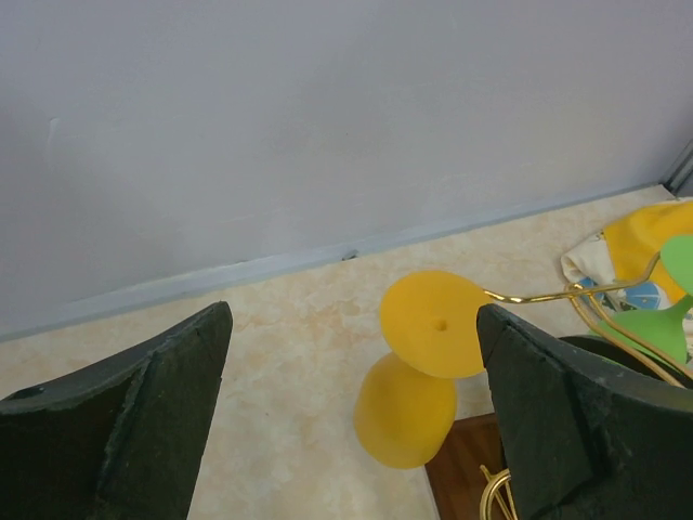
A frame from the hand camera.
Q: Please report how much more distance separates the camera from the point at (290,268) than from the point at (179,395).
A: about 503 millimetres
Q: So how far away from us is the point at (173,83) in this picture?
A: about 393 millimetres
Q: how far away is the point at (173,83) from the point at (646,112)
A: about 677 millimetres
